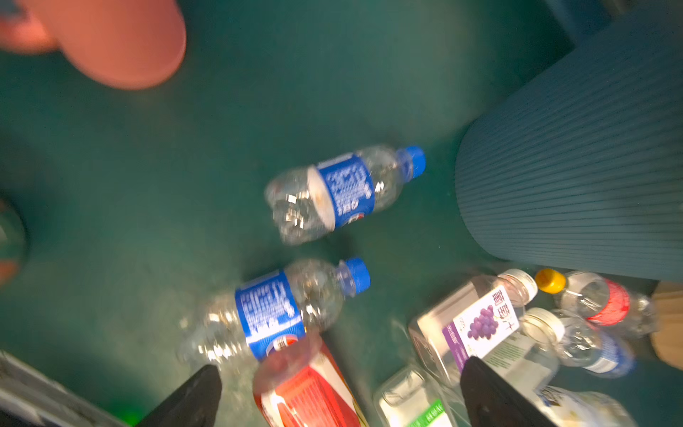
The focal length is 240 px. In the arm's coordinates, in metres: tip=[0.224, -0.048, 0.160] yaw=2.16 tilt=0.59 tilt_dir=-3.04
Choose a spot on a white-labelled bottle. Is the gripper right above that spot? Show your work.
White-labelled bottle: at (587, 347)
Where the gripper would land: (296, 313)
Gap right in the picture ~ 0.343 m
Gap up in the picture ~ -0.062 m
Picture right, in the arm's axes = (cos(yaw), sin(yaw)) = (cos(2.16), sin(2.16)) = (-0.556, 0.831)
Picture up, in the arm's axes = (-sin(yaw), cos(yaw)) = (-0.831, -0.556)
Move = gap right * picture right + gap up * picture up = 0.343 * (-0.556, 0.831) + (-0.062) * (-0.831, -0.556) = (-0.139, 0.320) m
Goal = tip + move = (0.224, -0.048) + (-0.139, 0.320) = (0.085, 0.272) m
Length of the move = sqrt((-0.139)**2 + 0.320**2) = 0.349 m
Lined up (within 0.02 m)? 0.349 >= 0.02, so no
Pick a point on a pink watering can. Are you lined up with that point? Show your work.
Pink watering can: at (122, 40)
Where the gripper would land: (296, 313)
Gap right in the picture ~ -0.119 m
Gap up in the picture ~ 0.180 m
Picture right, in the arm's axes = (cos(yaw), sin(yaw)) = (cos(2.16), sin(2.16)) = (-0.556, 0.831)
Picture up, in the arm's axes = (-sin(yaw), cos(yaw)) = (-0.831, -0.556)
Move = gap right * picture right + gap up * picture up = -0.119 * (-0.556, 0.831) + 0.180 * (-0.831, -0.556) = (-0.083, -0.199) m
Goal = tip + move = (0.224, -0.048) + (-0.083, -0.199) = (0.141, -0.247) m
Length of the move = sqrt((-0.083)**2 + (-0.199)**2) = 0.216 m
Lined up (within 0.02 m)? 0.216 >= 0.02, so no
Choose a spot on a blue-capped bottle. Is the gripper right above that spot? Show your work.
Blue-capped bottle: at (326, 194)
Where the gripper would land: (296, 313)
Gap right in the picture ~ 0.023 m
Gap up in the picture ~ 0.087 m
Picture right, in the arm's axes = (cos(yaw), sin(yaw)) = (cos(2.16), sin(2.16)) = (-0.556, 0.831)
Picture up, in the arm's axes = (-sin(yaw), cos(yaw)) = (-0.831, -0.556)
Move = gap right * picture right + gap up * picture up = 0.023 * (-0.556, 0.831) + 0.087 * (-0.831, -0.556) = (-0.085, -0.029) m
Goal = tip + move = (0.224, -0.048) + (-0.085, -0.029) = (0.139, -0.077) m
Length of the move = sqrt((-0.085)**2 + (-0.029)**2) = 0.090 m
Lined up (within 0.02 m)? 0.090 >= 0.02, so no
